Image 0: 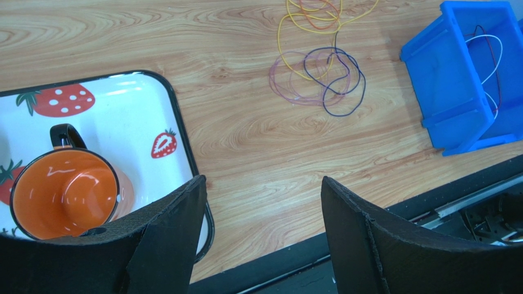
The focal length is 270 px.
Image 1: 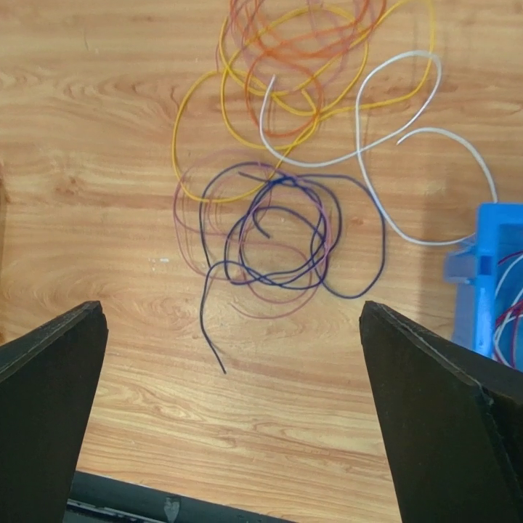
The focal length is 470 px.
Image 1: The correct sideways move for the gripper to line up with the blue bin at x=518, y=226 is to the right.
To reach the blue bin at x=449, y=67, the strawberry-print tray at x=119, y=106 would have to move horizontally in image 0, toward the right.
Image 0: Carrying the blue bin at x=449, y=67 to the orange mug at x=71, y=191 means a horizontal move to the left in the frame.
